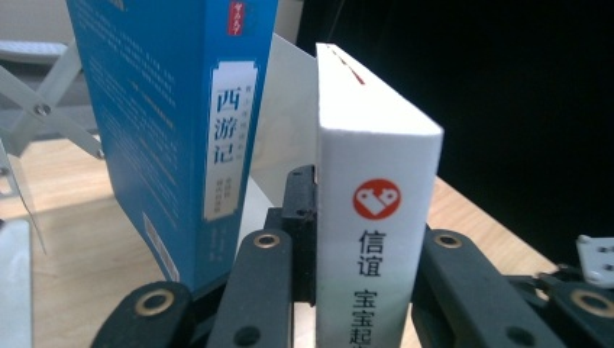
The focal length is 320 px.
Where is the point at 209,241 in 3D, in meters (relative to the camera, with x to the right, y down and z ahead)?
(-0.055, 0.038, 0.176)

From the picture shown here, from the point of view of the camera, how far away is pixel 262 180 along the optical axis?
1.188 feet

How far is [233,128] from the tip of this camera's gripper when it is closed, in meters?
0.056

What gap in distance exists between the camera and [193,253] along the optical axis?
0.580ft

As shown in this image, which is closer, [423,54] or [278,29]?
[423,54]

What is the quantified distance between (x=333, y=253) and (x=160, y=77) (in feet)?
0.401

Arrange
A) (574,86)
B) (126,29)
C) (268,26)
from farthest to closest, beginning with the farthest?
(574,86)
(126,29)
(268,26)

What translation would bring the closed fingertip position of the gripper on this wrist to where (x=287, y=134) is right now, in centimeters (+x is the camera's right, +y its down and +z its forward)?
(-3.0, -4.6, 19.4)

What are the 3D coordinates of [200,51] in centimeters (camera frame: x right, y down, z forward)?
(-3.8, -4.3, 11.0)

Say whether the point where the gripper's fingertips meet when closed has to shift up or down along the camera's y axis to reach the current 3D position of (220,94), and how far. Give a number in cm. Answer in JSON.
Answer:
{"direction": "up", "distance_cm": 3.9}

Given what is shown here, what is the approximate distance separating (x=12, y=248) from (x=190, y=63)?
24.9cm

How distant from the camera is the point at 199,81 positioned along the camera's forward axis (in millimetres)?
117

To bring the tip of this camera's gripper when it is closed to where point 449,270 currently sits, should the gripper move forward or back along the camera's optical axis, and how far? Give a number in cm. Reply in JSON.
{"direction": "back", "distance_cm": 5.1}

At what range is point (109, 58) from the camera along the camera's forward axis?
181 mm

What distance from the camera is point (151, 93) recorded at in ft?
0.505

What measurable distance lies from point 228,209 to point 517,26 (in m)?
1.119

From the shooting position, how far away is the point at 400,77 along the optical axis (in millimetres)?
1350

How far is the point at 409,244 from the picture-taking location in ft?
0.196

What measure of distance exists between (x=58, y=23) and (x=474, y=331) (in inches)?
59.58

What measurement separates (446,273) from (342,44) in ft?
4.901

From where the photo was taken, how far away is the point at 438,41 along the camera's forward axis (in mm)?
1174

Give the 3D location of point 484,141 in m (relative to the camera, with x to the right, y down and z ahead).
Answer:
(0.601, -0.111, 1.065)

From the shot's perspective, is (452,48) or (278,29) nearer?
(452,48)

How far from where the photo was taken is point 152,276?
0.258 meters

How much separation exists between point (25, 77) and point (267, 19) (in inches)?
76.61

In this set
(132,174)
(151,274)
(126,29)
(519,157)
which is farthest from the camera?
(519,157)
